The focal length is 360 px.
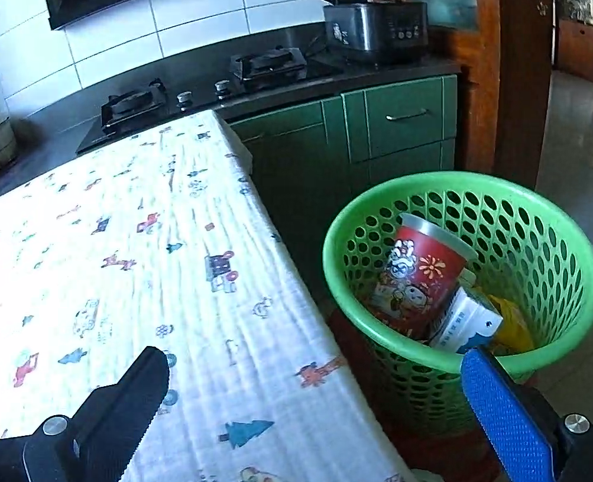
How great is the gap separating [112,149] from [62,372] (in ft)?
1.854

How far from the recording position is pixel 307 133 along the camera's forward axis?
35.85 inches

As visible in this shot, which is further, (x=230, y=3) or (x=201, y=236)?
(x=230, y=3)

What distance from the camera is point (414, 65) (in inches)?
35.89

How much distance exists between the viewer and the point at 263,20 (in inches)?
45.89

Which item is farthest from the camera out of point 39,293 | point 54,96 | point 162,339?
point 54,96

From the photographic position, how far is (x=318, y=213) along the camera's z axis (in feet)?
3.492

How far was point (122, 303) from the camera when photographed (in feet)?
0.970

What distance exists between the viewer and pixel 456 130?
3.434ft

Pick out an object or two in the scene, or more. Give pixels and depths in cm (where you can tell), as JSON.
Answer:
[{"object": "green perforated basket", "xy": [574, 258], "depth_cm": 28.6}, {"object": "yellow wrapper", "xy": [515, 327], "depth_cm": 32.8}, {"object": "white carton", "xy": [466, 320], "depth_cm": 28.3}, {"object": "open rice cooker", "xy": [361, 10], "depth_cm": 83.8}, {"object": "gas hob", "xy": [194, 93]}, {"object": "red printed paper cup", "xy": [417, 275], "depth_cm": 32.4}]

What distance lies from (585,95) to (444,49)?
134.90 inches

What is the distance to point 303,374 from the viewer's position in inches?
8.48

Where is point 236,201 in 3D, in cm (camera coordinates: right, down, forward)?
(-6.7, -4.3, 39.8)

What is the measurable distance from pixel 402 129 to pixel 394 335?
2.863ft

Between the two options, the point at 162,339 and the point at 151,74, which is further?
the point at 151,74

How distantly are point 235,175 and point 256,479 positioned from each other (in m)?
0.362

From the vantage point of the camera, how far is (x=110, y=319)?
282mm

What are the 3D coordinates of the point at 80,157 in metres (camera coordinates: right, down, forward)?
(-0.487, -0.188, 0.699)
